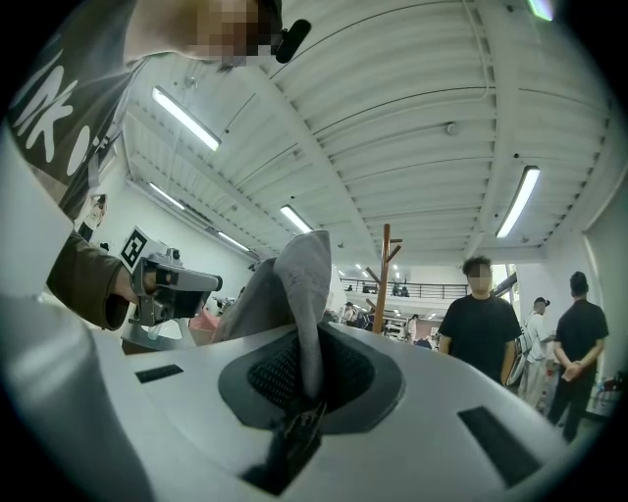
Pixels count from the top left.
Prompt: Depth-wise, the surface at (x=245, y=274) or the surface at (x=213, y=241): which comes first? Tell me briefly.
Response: Going with the surface at (x=213, y=241).

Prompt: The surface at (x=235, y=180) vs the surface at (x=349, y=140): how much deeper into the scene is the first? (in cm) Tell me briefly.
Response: The surface at (x=235, y=180) is farther by 104 cm.

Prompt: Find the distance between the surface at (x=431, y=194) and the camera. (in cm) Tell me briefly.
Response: The depth is 159 cm.

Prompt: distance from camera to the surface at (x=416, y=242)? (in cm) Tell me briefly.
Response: Its depth is about 258 cm.

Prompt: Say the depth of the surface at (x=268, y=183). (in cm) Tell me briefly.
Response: It's about 230 cm away.

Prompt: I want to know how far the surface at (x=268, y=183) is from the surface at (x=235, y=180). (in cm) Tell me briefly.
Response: It's about 72 cm.

